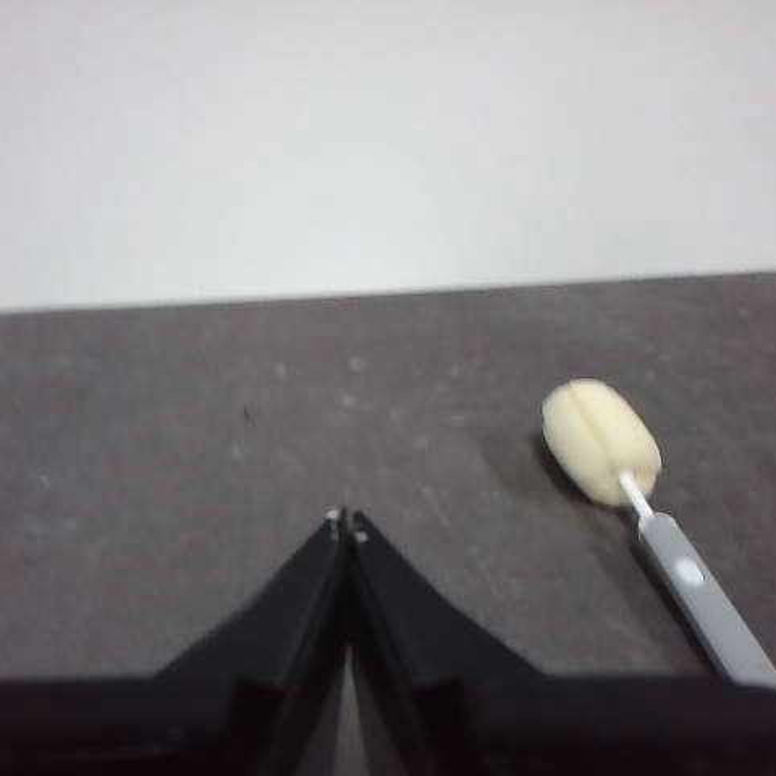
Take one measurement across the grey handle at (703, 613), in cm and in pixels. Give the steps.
True size ≈ 2.0 cm
Opposite edges: (689, 623), (726, 599)
Apparent size = sqrt((726 - 689)^2 + (623 - 599)^2) = 44 px
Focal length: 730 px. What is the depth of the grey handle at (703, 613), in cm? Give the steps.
Distance = focal length * true size / apparent size = 730 * 2.0 / 44 = 33.2 cm
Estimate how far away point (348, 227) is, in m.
0.740
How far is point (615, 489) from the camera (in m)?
0.412
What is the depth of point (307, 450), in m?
0.479
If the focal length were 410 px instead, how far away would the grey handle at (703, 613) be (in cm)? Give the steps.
Distance = focal length * true size / apparent size = 410 * 2.0 / 44 = 18.6 cm
